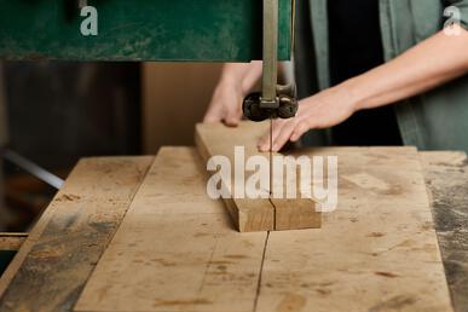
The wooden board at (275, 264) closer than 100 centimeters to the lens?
No.
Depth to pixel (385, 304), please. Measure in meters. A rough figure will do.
1.75 meters.
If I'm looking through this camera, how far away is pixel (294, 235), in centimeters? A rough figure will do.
195 centimeters.
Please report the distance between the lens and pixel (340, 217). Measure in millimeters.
2004 millimeters.
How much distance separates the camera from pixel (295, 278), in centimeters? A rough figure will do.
181 centimeters.
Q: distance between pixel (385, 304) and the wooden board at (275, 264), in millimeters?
176 millimeters.
